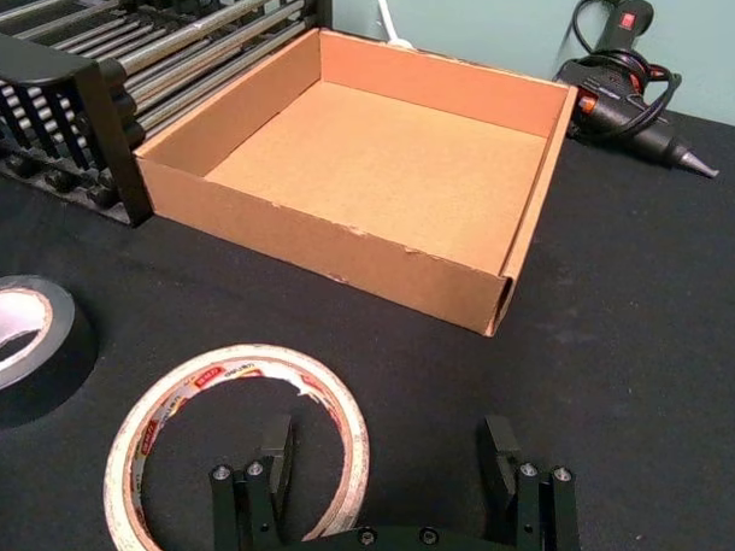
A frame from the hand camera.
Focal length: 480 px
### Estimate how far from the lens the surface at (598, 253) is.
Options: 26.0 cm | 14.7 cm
26.0 cm

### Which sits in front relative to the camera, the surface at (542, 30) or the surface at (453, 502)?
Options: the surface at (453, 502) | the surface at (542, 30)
the surface at (453, 502)

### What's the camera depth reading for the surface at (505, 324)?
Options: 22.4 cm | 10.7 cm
22.4 cm

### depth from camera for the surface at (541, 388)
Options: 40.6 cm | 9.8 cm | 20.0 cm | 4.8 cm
20.0 cm

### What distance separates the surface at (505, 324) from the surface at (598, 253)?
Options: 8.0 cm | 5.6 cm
8.0 cm

